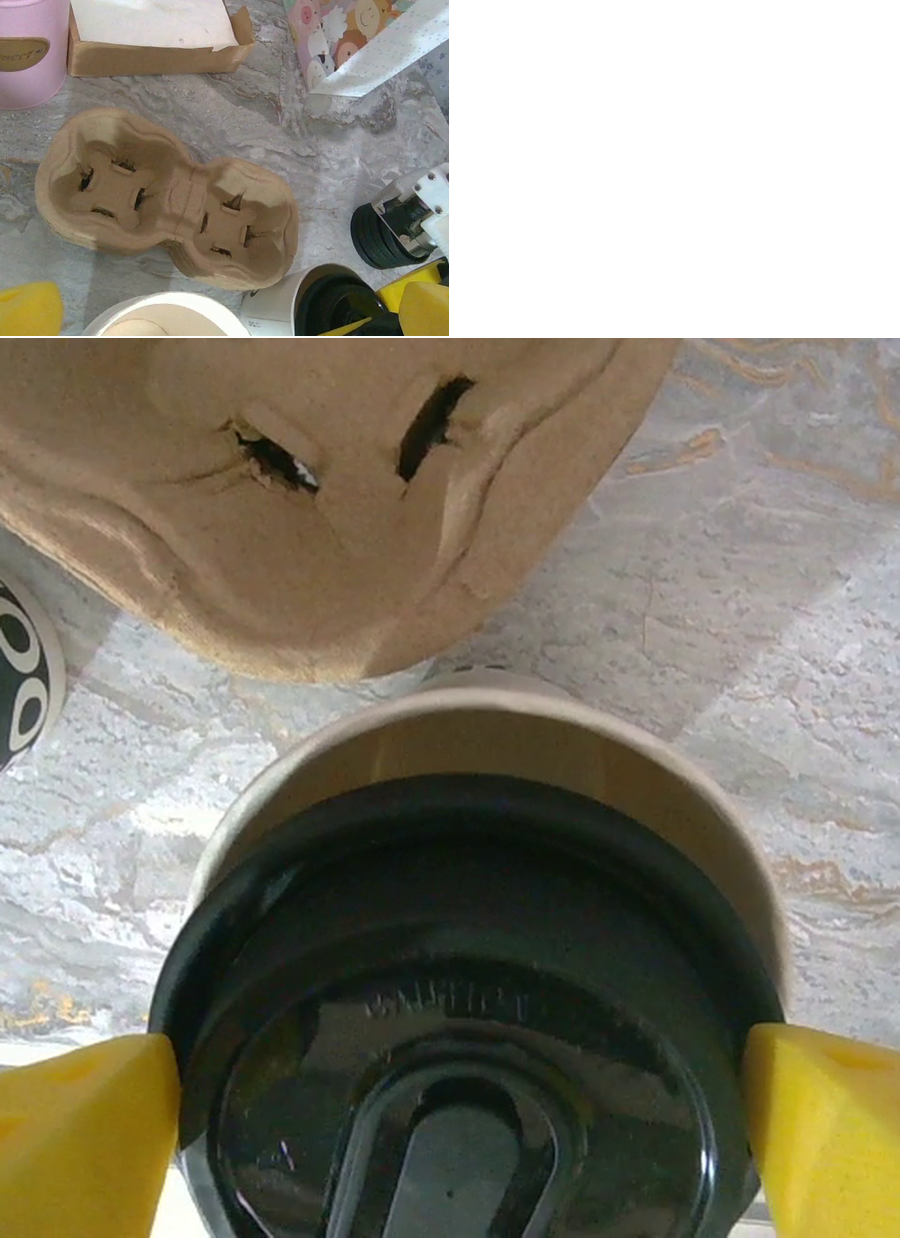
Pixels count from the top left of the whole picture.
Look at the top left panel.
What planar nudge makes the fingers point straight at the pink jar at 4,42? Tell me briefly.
0.160 metres left and 0.052 metres up, roughly.
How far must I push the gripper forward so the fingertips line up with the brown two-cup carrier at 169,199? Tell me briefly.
About 0.165 metres, forward only.
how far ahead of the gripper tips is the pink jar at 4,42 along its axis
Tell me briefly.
0.184 metres or so.
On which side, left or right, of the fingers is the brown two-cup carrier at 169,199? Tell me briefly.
Left, judging by the image.
